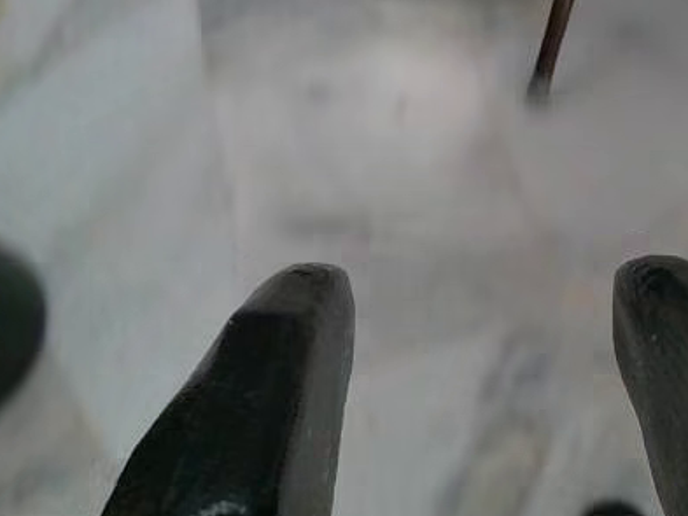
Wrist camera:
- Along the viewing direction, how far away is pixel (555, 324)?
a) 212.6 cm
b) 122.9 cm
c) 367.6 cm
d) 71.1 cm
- d)
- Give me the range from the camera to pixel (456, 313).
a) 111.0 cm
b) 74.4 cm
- b)
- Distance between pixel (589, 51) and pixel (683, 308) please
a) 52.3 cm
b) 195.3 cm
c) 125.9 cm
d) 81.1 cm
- d)
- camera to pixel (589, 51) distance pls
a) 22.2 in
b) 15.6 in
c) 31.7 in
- c)
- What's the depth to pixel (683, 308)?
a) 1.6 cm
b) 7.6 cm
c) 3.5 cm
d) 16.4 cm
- b)
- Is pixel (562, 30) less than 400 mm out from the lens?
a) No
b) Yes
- a)
